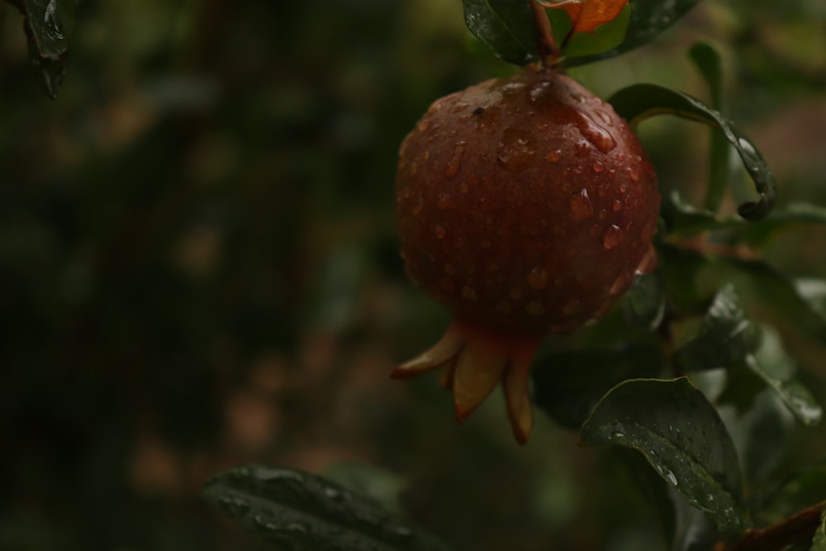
1. What depth would a depth sensor at the camera report for the dark green leaf at (717, 140)?
A: 0.091 m
B: 0.424 m
C: 0.042 m
D: 0.197 m
B
2. How far back from the lens is the spot at pixel (681, 311)?
A: 0.210 m
B: 0.414 m
B
3. How far does the camera sit from the red pomegranate fruit at (518, 227)?
A: 0.327 m
B: 0.168 m
A
4. If I'm looking through this camera, how far away is the leaf with water droplets at (676, 444)?
A: 0.339 m
B: 0.179 m
A
5. Give the depth of the spot at pixel (619, 174) relative to the camera.
A: 0.333 m
B: 0.621 m
A
